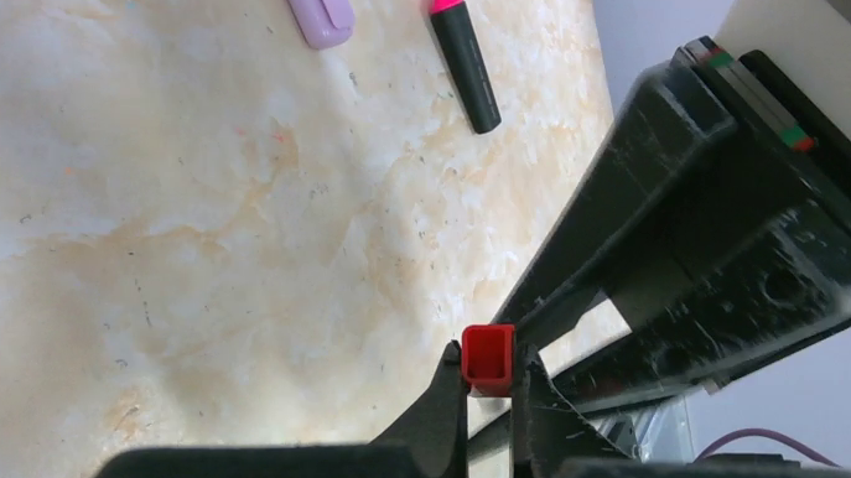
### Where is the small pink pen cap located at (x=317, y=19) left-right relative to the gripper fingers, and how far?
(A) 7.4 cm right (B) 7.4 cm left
B

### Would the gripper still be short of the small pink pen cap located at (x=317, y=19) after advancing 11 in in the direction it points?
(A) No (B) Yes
A

